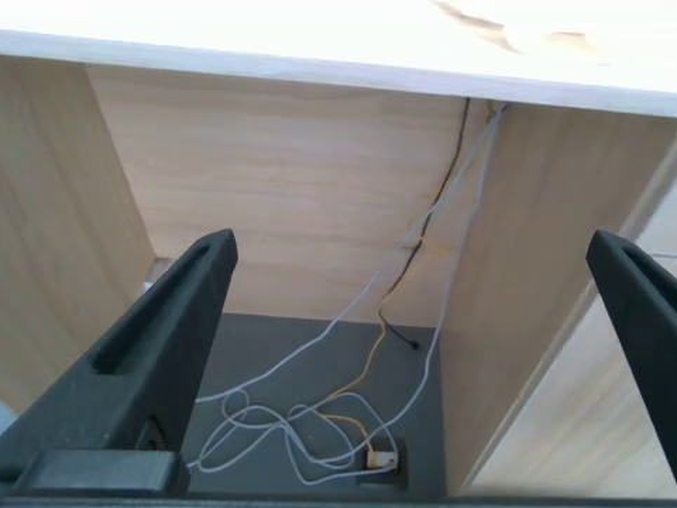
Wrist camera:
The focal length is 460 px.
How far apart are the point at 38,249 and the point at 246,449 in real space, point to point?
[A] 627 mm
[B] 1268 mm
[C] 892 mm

A

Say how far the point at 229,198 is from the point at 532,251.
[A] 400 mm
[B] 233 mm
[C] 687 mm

C

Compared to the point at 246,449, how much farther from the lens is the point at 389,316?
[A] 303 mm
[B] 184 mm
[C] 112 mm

B

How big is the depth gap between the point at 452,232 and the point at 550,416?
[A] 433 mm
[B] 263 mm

A

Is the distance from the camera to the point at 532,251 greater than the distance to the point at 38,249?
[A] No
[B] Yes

A

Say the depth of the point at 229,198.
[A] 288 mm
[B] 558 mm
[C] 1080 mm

C

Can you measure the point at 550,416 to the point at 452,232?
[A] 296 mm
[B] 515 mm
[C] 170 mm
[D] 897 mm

B

